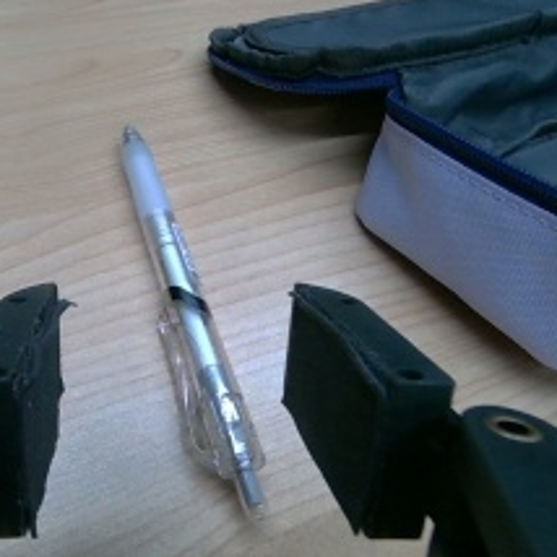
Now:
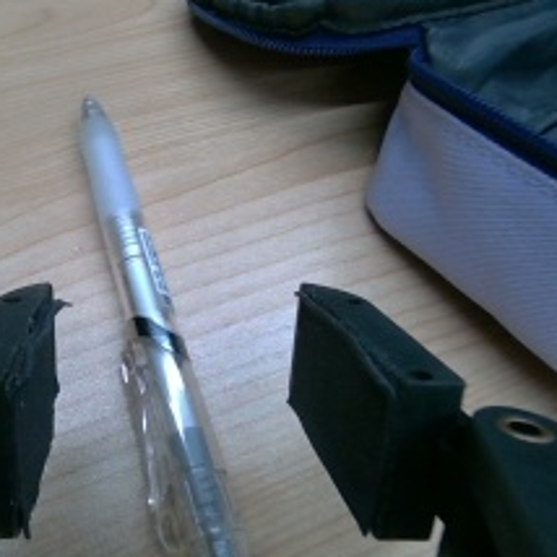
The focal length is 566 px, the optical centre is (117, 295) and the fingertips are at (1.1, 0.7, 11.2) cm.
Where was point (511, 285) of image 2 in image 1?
[467, 265]
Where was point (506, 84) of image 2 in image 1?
[471, 119]
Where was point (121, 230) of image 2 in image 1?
[157, 224]
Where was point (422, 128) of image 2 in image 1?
[400, 151]
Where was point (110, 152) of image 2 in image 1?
[148, 167]
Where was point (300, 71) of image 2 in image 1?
[301, 109]
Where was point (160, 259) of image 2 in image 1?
[188, 247]
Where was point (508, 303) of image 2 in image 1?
[470, 283]
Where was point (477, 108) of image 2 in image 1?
[445, 136]
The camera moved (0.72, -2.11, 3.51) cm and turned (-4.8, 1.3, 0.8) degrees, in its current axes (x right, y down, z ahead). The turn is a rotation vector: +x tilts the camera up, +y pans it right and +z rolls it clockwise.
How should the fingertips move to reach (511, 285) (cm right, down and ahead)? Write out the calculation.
Same point in image 1: (467, 265)
Lens distortion: small
Without the rotation = (467, 265) rotated by (4.8, -1.3, -0.8) degrees = (452, 213)
Disparity in y = 213 − 285 = -72 px
Pixels from centre = 213 − 295 = -82 px
Depth = (focal length × move down − pixels from centre × move ahead) ÷ disparity = (566 × (-2.11) − (-82) × 3.51) ÷ (-72) = (-1194.26 − (-287.82)) ÷ (-72) = -906.44 ÷ (-72) = 12.6 cm
Right of the camera = (x − centre x) × depth ÷ focal length = (511 − 117) × 12.6 ÷ 566 = 8.8 cm
Down from the camera = (y − centre y) × depth ÷ focal length = (285 − 295) × 12.6 ÷ 566 = -0.2 cm
From the fingertips = (right, down, depth) − fingertips = (8.8, -0.2, 12.6) − (1.1, 0.7, 11.2) = (7.7, -0.9, 1.4) cm
Would closing now pinch that exact spot? no
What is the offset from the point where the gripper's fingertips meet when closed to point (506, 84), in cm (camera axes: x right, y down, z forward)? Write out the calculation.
Same point in image 1: (471, 119)
Lens distortion: small
Without the rotation = (471, 119) rotated by (4.8, -1.3, -0.8) degrees = (461, 63)
Disparity in x = 461 − 506 = -45 px
Pixels from centre = 461 − 117 = 344 px
Depth = (focal length × move right − pixels from centre × move ahead) ÷ disparity = (566 × 0.72 − 344 × 3.51) ÷ (-45) = (407.52 − 1207.44) ÷ (-45) = -799.92 ÷ (-45) = 17.8 cm
Right of the camera ≈ 12.4 cm
Down from the camera ≈ -6.7 cm
From the fingertips = (right, down, depth) − fingertips = (12.4, -6.7, 17.8) − (1.1, 0.7, 11.2) = (11.3, -7.4, 6.6) cm
Would closing now pinch that exact spot? no
